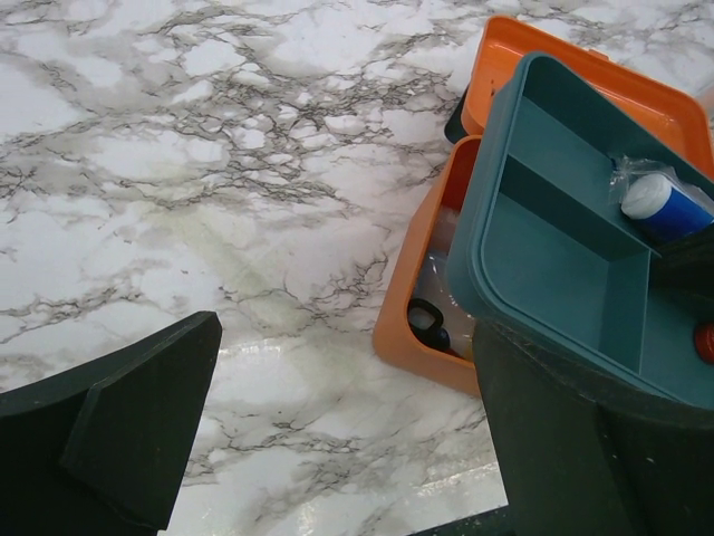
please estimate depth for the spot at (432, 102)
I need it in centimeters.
About 45.7 cm.
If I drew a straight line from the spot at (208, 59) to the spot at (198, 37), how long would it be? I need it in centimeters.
About 2.9 cm.
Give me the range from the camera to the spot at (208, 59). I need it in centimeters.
About 42.7 cm.
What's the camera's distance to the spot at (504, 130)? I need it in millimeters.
About 213 mm.
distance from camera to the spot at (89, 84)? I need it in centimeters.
About 39.9 cm.
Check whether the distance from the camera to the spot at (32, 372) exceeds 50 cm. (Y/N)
N.
